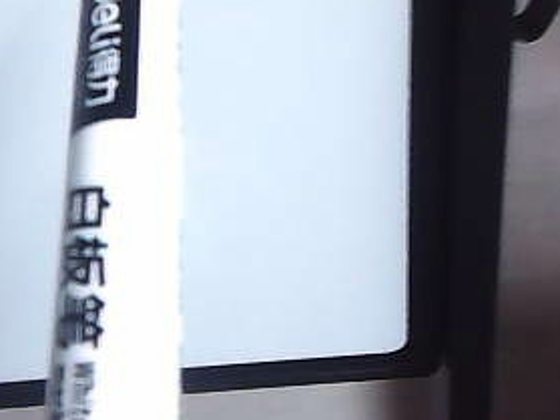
(1) please estimate depth for the point at <392, 400>
Solution: 144.0cm
(2) camera to the marker pen at <113, 234> distance pls
Solution: 10.5cm
(3) Taking 77cm as the threshold, is the point at <324, 151> beyond it from the camera? True or false?
Solution: false
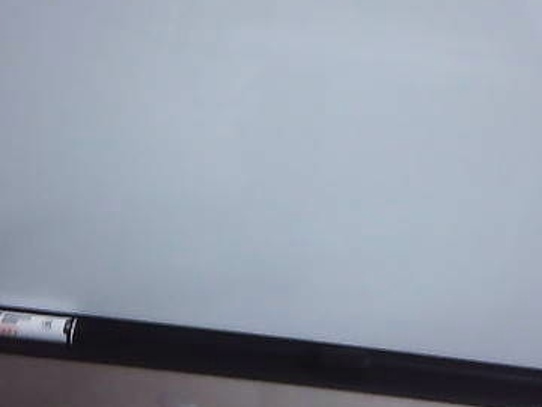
(4) please estimate depth for the point at <447, 55>
Solution: 36.9cm
(5) camera to the point at <368, 273> distance pls
Solution: 43.6cm
(6) Taking 20cm as the threshold, is the point at <344, 119> beyond it from the camera? True or false?
Solution: true
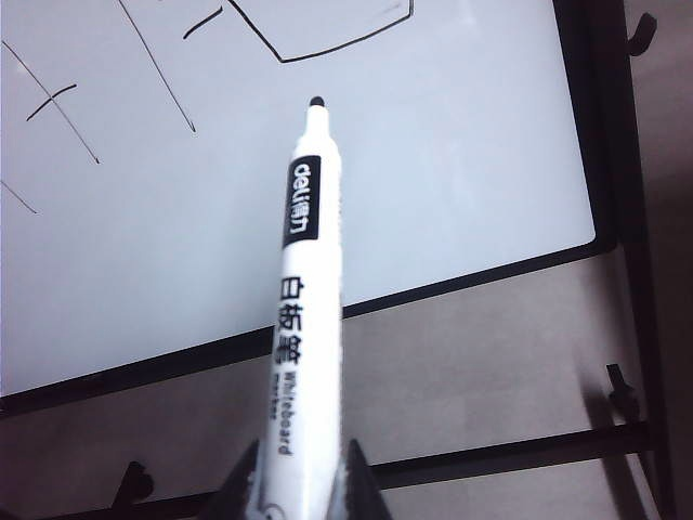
(7) please estimate depth for the answer at <324, 49>
Solution: 35.2cm
(8) camera to the point at <255, 261> distance pls
Solution: 49.2cm
(9) Taking 20cm as the threshold, is the whiteboard at <455, 184> beyond it from the camera? True or false?
Solution: true
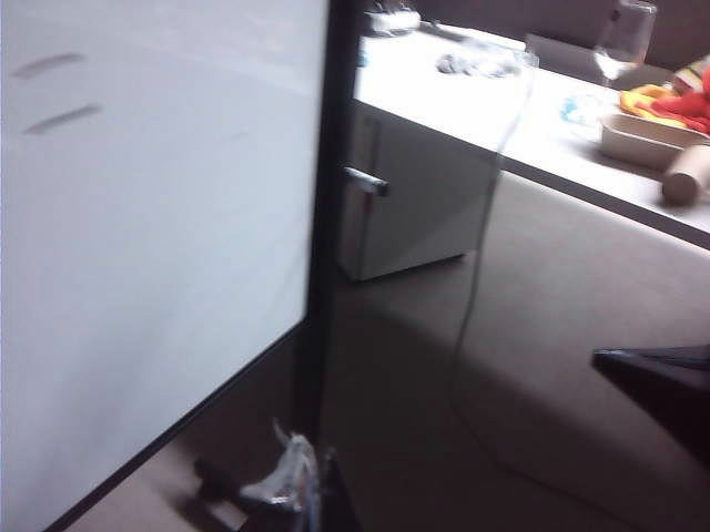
(10) please estimate depth for the table at <576, 156>
Solution: 87.1cm
(11) camera to the white cabinet at <412, 211> distance pls
Solution: 161.5cm
(12) Taking 200cm as the threshold, is the tray at <649, 137> beyond it from the camera? True or false?
Solution: false
